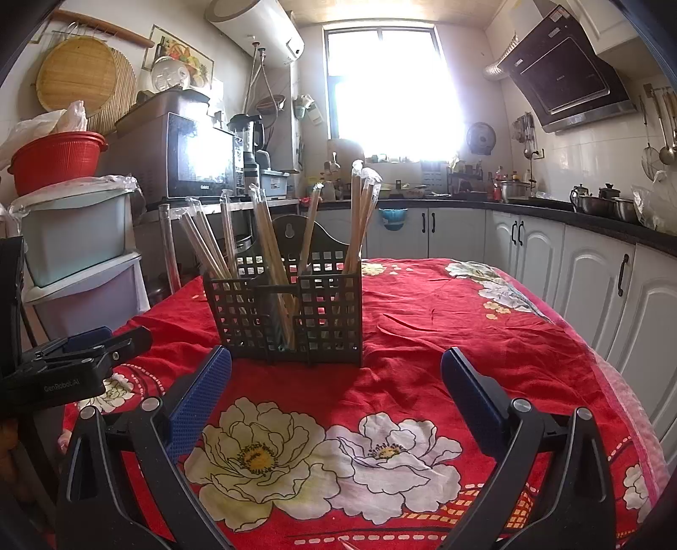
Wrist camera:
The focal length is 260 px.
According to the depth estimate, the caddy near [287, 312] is 270mm from the camera.
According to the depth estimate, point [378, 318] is 367mm from the camera.
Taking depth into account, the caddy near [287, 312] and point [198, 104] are 798mm apart.
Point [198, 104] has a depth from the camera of 615mm.
